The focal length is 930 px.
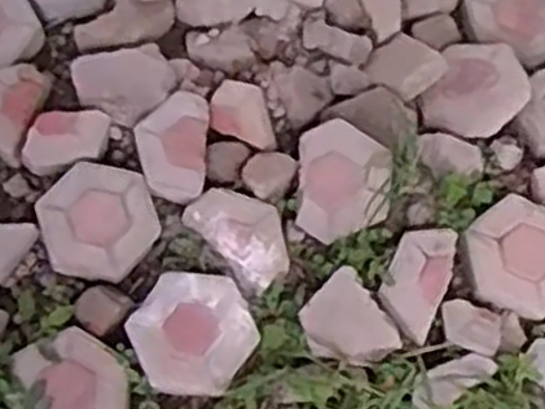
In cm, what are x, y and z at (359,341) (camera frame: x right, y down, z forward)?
(14.0, 22.1, 150.9)

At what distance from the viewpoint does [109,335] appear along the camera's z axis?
150.0 cm

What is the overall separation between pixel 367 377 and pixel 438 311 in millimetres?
171

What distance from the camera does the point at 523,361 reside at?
1517mm

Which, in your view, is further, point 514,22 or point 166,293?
point 514,22

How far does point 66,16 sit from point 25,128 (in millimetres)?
260

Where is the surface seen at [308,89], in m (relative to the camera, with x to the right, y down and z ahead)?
(0.065, -0.207, 1.707)

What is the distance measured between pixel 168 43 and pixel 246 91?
0.17 meters

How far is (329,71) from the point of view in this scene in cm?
172.0

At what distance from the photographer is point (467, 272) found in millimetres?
1593

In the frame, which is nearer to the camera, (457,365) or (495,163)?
(457,365)

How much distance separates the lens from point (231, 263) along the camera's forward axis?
5.156 feet

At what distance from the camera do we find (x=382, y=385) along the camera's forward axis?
1.48 m

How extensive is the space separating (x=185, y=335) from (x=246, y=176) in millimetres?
304

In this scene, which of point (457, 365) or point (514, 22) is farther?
point (514, 22)

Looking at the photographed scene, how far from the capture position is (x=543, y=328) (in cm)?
156.0

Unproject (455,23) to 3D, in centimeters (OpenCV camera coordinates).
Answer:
(34.0, -33.7, 178.7)

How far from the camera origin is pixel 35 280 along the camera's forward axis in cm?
154.3

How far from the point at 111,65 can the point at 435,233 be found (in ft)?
2.15

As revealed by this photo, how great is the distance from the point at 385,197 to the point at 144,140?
17.04 inches

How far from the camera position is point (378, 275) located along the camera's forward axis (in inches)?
61.28
